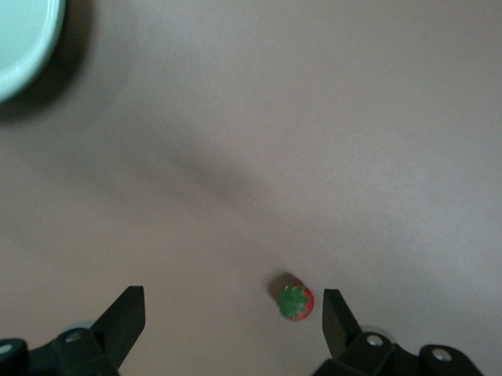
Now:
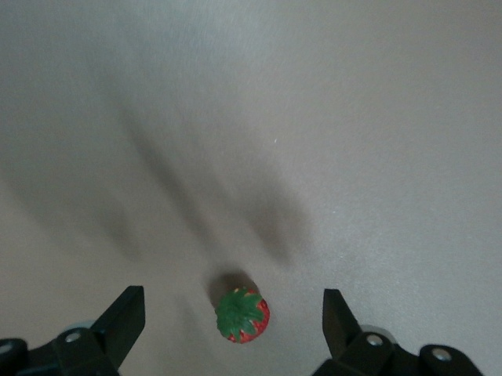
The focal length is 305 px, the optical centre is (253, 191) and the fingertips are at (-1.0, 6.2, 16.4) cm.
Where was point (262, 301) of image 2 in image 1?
[305, 290]
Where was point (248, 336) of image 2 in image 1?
[302, 315]
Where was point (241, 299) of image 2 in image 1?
[291, 292]
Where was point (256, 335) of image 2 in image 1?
[307, 313]
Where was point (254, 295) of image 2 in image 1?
[299, 287]
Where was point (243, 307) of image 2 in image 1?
[293, 297]
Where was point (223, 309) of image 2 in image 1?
[282, 301]
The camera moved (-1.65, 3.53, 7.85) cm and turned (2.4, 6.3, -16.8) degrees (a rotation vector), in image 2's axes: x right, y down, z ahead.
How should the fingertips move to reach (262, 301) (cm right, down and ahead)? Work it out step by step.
In image 1: (305, 290)
Lens distortion: small
Corrected for the turn = (305, 290) rotated by (-2.4, -6.3, 16.8) degrees = (239, 309)
Disparity in x = 239 - 262 = -23 px
Pixels from centre = 239 - 253 = -14 px
Depth = (focal length · move right - pixels from centre · move ahead) / disparity = (305 · (-1.65) - (-14) · 7.85) / (-23) = (-503.25 - (-109.9)) / (-23) = -393.35 / (-23) = 17.1 cm
Right of the camera = (x - centre x) · depth / focal length = (262 - 253) · 17.1 / 305 = 0.5 cm
Down from the camera = (y - centre y) · depth / focal length = (301 - 191) · 17.1 / 305 = 6.2 cm
From the fingertips = (right, down, depth) - fingertips = (0.5, 6.2, 17.1) - (-1.0, 6.2, 16.4) = (1.5, 0.0, 0.7) cm
Between the fingers? maybe
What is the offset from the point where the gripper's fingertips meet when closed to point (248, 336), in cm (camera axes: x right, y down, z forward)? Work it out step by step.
In image 1: (302, 315)
Lens distortion: small
Corrected for the turn = (302, 315) rotated by (-2.4, -6.3, 16.8) degrees = (229, 333)
Disparity in x = 229 - 248 = -19 px
Pixels from centre = 229 - 253 = -24 px
Depth = (focal length · move right - pixels from centre · move ahead) / disparity = (305 · (-1.65) - (-24) · 7.85) / (-19) = (-503.25 - (-188.4)) / (-19) = -314.85 / (-19) = 16.6 cm
Right of the camera = (x - centre x) · depth / focal length = (248 - 253) · 16.6 / 305 = -0.3 cm
Down from the camera = (y - centre y) · depth / focal length = (336 - 191) · 16.6 / 305 = 7.9 cm
From the fingertips = (right, down, depth) - fingertips = (-0.3, 7.9, 16.6) - (-1.0, 6.2, 16.4) = (0.7, 1.7, 0.2) cm
Between the fingers? maybe
